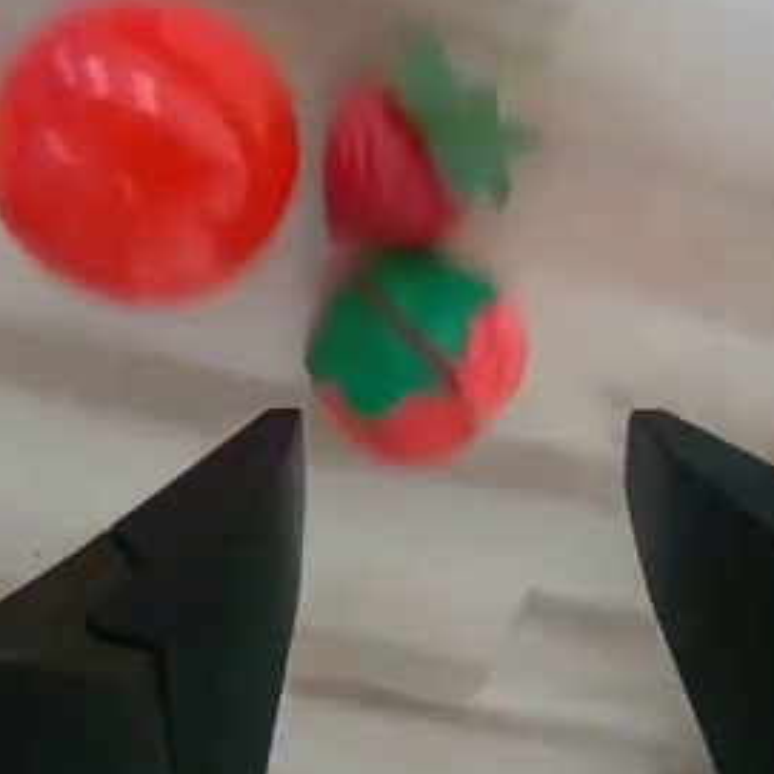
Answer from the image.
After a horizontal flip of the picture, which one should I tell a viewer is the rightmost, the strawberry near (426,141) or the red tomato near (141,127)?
the red tomato

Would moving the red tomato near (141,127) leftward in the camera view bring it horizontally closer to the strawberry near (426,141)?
no

